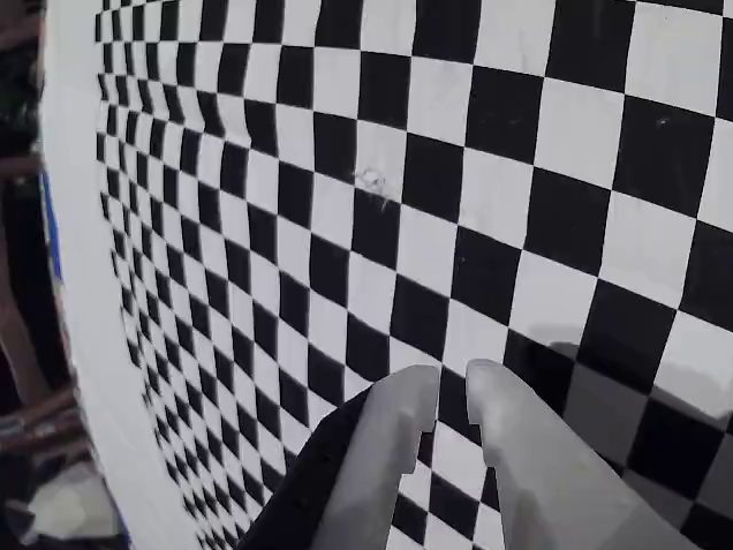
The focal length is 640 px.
Input: I want the one farther from the camera, pixel (210, 424) or pixel (110, 411).
Output: Pixel (110, 411)
Input: distance camera pixel (368, 330)
Output: Approximately 19.5 cm
Input: depth of pixel (402, 225)
Output: Approximately 17.2 cm
Input: I need to know: is pixel (407, 135) over 9 cm from the camera?
Output: Yes
Input: Please report the distance between the lens and pixel (508, 200).
Output: Approximately 14.3 cm
Input: Camera distance of pixel (402, 514)?
Output: Approximately 21.2 cm
Input: How far is pixel (508, 200) located from pixel (407, 135)?
Output: Approximately 3.5 cm
Input: How far is pixel (402, 514) from pixel (402, 225)?
Output: Approximately 10.7 cm
